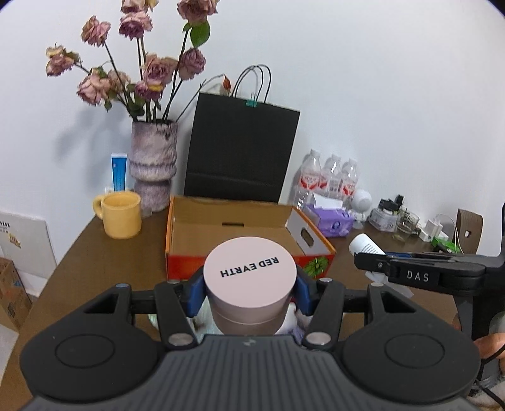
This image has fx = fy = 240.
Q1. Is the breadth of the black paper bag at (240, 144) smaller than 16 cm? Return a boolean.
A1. false

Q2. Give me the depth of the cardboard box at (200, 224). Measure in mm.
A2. Its depth is about 600 mm.

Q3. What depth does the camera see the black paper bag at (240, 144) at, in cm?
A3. 56.6 cm from the camera.

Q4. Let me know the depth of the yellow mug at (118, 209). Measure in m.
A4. I'd say 0.446 m.

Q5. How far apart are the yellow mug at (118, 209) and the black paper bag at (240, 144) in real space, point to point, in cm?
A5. Roughly 32.5 cm.

